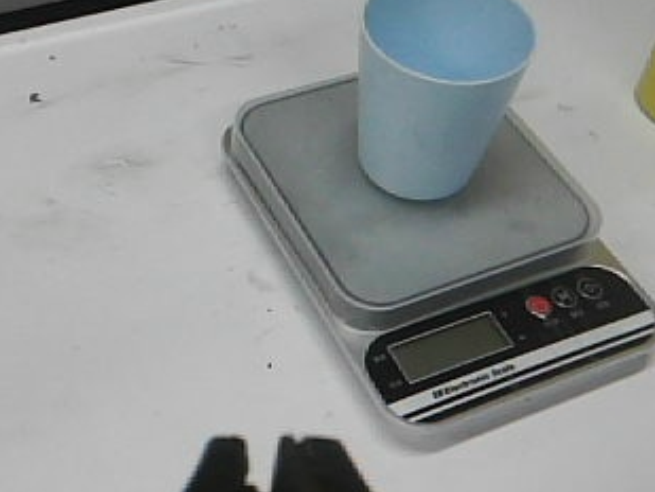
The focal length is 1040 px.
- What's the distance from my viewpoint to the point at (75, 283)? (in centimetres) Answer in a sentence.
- The point at (75, 283) sits about 48.6 cm away.
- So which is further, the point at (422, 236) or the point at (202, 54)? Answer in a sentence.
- My answer is the point at (202, 54).
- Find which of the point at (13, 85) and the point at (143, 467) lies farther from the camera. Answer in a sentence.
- The point at (13, 85) is further.
